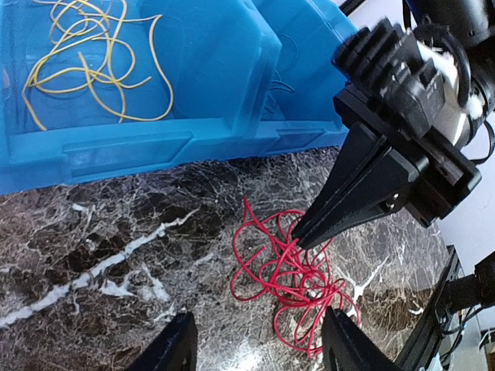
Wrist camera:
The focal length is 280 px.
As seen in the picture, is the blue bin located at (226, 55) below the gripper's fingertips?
nope
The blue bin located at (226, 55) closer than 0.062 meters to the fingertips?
nope
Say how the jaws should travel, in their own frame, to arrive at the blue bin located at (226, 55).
0.021 meters left, 0.090 meters up, 0.122 meters forward
